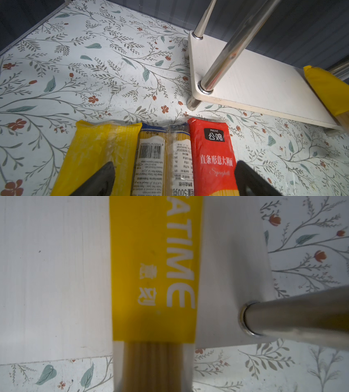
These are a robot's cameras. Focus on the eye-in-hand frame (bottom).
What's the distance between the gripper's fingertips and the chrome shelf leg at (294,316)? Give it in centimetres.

9.4 cm

